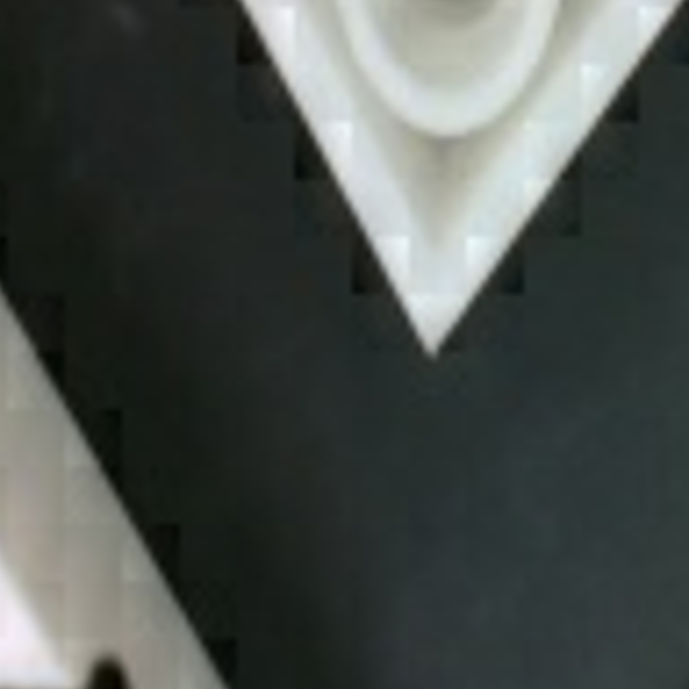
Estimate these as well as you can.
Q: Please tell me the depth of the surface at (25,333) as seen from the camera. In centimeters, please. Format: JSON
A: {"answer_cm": 20.3}
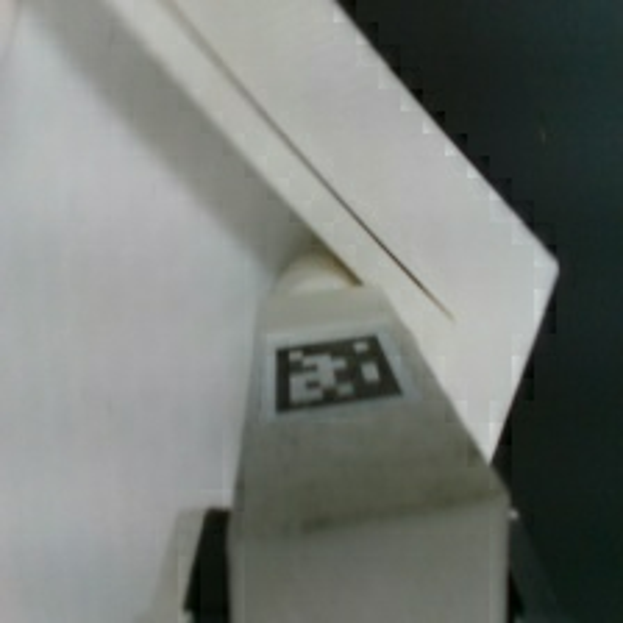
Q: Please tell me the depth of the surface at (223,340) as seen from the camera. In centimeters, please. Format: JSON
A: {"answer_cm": 13.6}
